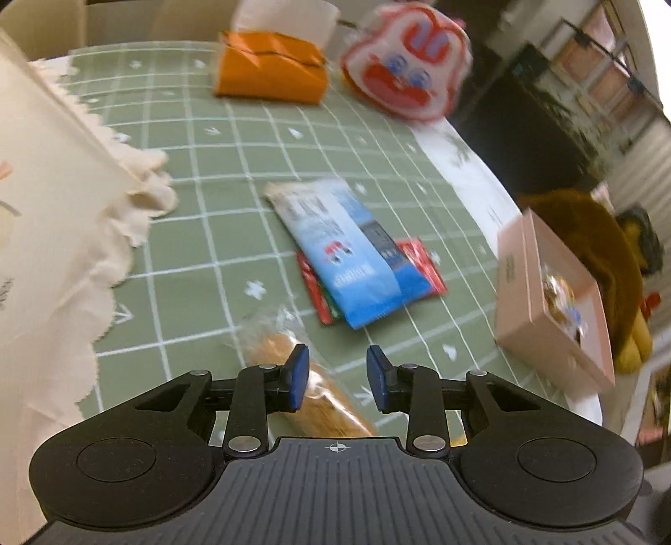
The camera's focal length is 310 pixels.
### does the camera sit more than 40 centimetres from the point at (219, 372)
No.

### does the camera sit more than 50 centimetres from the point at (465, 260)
No.

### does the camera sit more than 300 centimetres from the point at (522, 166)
No.

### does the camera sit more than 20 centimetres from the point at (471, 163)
Yes.

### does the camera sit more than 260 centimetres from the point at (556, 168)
No.

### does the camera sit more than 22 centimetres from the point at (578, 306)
Yes.

